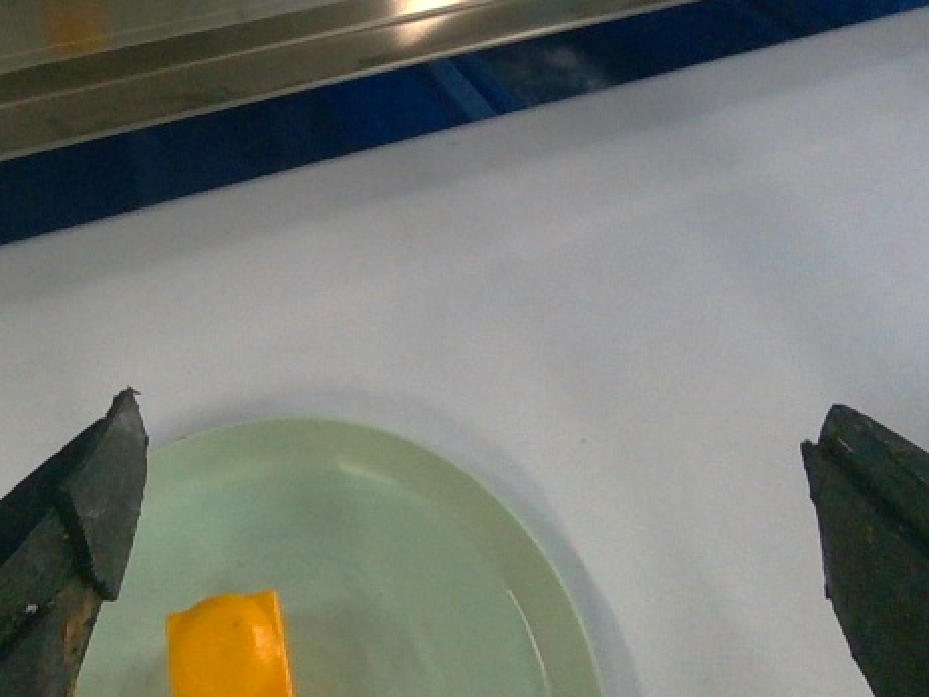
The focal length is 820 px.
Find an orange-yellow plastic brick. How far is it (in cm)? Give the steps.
Location: (232, 659)
Edge pixels: (171, 671), (289, 659)
Span in pixels = sqrt((289 - 171)^2 + (671 - 659)^2) = 119 px
Real span: about 2.8 cm
Distance = focal length * real span / span in pixels = 820 * 2.8 / 119 = 19.3 cm
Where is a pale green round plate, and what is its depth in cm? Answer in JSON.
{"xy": [444, 552], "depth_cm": 26.5}
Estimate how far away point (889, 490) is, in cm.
8.6
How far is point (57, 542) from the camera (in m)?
0.081
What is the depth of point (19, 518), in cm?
7.8
